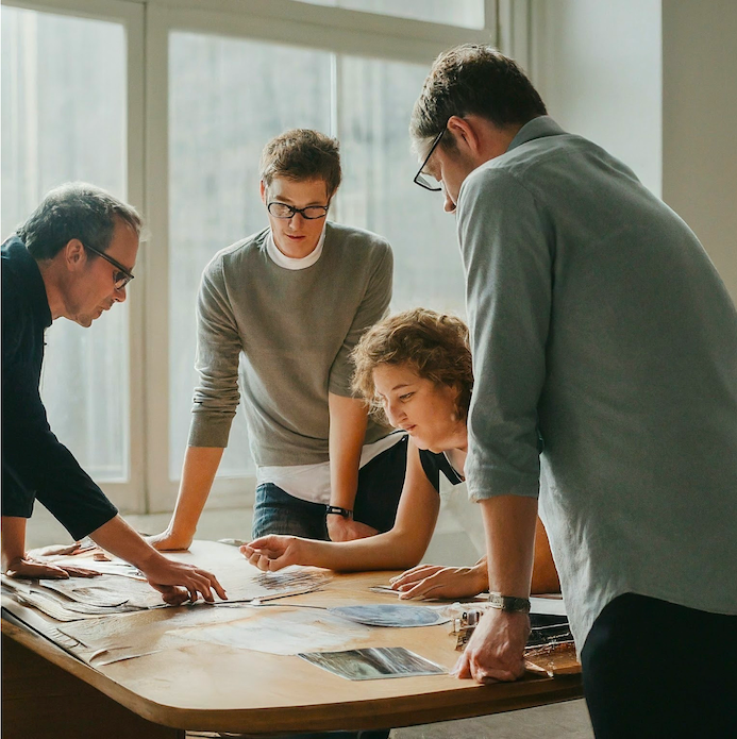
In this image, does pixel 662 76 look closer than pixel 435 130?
No

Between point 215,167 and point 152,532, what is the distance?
4.78 ft

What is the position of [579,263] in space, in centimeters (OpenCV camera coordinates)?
(26, -13, 118)

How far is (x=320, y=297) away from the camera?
2545mm

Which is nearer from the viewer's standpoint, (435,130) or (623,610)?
(623,610)

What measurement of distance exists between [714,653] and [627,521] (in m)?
0.17

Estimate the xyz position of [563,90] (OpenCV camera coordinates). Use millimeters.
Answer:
(861, -1232, 4145)

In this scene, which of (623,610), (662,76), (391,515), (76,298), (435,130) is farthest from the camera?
(662,76)

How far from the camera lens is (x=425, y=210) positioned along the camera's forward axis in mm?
4219

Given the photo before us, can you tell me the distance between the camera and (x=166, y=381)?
365 centimetres

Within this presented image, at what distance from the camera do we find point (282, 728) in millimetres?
1069

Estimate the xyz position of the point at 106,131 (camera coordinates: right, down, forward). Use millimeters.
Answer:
(-993, -904, 3557)

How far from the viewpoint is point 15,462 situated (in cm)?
170

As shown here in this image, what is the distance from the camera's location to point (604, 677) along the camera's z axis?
108 cm

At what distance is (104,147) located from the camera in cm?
356

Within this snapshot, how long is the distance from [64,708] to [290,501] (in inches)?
34.6

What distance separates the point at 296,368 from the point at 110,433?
1.33 m

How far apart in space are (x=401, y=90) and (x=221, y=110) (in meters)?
0.84

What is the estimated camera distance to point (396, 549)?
209 cm

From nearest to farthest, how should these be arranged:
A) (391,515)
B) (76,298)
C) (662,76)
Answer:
(76,298)
(391,515)
(662,76)

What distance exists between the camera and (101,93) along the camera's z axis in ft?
11.7

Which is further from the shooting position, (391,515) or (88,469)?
(88,469)

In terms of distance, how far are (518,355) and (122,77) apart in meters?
2.88
